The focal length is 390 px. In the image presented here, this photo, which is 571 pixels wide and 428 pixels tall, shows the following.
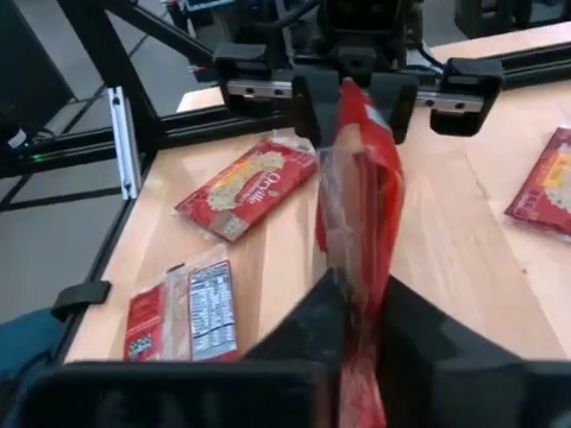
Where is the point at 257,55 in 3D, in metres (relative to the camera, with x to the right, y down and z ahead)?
(-0.017, -0.099, 0.241)

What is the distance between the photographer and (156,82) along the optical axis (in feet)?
9.822

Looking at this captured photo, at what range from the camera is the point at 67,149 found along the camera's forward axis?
24.87 inches

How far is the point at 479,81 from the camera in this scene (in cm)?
22.7

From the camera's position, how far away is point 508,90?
507 millimetres

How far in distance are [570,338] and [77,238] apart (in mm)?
2011

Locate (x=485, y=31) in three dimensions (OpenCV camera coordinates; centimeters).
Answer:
(123.1, -112.2, 226.7)

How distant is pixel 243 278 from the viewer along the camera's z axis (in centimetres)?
38.0

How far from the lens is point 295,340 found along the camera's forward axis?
0.064 metres

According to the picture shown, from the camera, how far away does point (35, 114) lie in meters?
2.702

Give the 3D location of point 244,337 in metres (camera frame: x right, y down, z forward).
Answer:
(-0.035, 0.106, 0.334)

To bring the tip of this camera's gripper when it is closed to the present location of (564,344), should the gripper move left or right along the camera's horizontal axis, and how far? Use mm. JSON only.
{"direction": "right", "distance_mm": 185}

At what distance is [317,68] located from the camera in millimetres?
237

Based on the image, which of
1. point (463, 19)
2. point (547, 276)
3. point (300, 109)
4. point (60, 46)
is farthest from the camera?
point (60, 46)

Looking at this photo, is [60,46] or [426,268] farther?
[60,46]

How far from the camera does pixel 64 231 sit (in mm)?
1955

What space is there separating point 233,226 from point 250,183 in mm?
68

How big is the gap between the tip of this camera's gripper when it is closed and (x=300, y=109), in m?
0.165

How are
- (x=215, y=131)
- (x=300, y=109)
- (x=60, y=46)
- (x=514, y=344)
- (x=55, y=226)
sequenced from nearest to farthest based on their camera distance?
(x=300, y=109) < (x=514, y=344) < (x=215, y=131) < (x=55, y=226) < (x=60, y=46)

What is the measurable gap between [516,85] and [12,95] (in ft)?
9.614

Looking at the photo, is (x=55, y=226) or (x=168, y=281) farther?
(x=55, y=226)

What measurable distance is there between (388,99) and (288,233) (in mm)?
216

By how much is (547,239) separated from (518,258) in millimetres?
36

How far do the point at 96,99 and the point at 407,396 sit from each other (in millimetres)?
3418

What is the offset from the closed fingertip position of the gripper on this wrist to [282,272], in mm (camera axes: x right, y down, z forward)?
(-21, 38, 267)

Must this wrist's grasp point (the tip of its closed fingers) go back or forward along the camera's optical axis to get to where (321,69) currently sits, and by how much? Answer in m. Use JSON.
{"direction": "forward", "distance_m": 0.126}
